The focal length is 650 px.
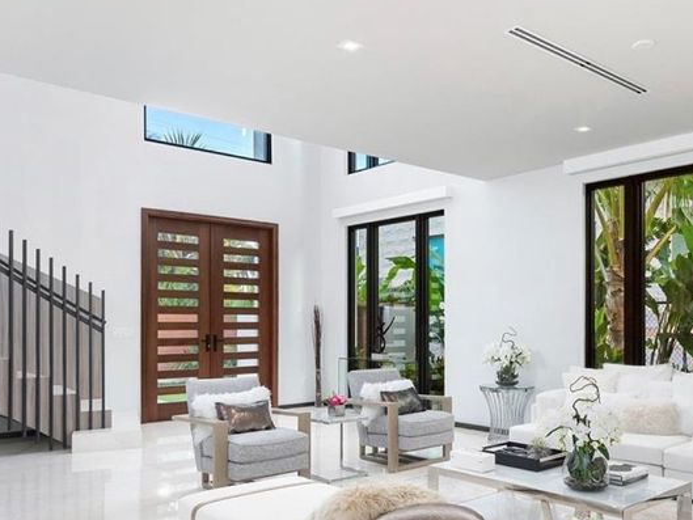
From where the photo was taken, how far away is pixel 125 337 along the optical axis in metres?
8.21

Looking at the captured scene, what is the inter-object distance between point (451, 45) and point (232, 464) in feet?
10.1

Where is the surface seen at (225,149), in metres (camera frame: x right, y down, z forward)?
(-1.52, -1.38, 9.23)

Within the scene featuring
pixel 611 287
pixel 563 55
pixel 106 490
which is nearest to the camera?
pixel 563 55

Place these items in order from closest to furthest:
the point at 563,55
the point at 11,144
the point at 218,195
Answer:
1. the point at 563,55
2. the point at 11,144
3. the point at 218,195

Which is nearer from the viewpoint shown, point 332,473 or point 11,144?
point 332,473

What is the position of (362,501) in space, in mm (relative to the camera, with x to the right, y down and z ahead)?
(64, 880, 2287)

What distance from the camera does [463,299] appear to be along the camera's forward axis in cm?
767

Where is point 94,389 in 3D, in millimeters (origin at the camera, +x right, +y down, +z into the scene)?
(-2666, 1458, 7370)

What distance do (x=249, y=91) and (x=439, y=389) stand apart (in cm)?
468

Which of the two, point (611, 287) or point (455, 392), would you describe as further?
point (455, 392)

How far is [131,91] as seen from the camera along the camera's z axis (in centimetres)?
501

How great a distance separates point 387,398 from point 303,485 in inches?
98.6

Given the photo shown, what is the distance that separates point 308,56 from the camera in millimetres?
4286

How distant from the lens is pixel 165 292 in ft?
28.0

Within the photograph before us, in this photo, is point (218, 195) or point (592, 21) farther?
point (218, 195)

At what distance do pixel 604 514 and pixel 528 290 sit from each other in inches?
149

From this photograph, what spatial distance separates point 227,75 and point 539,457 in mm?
3170

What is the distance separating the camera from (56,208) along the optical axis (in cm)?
788

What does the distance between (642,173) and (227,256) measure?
5.39 m

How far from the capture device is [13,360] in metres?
6.63

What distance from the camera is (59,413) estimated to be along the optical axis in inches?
270

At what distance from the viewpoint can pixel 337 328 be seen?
949 cm
